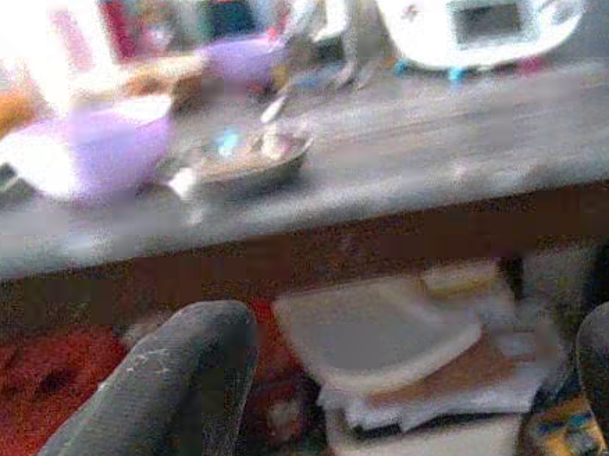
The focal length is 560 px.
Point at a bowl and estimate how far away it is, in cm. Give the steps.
Position in the image: (91, 156)
Edges: (18, 175), (170, 138)
Apparent size = sqrt((170 - 18)^2 + (175 - 138)^2) = 156 px
Real size: about 13.3 cm
Distance = focal length * real size / apparent size = 560 * 13.3 / 156 = 47.7 cm
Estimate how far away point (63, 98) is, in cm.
64.5
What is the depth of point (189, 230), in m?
0.442
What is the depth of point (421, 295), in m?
1.062
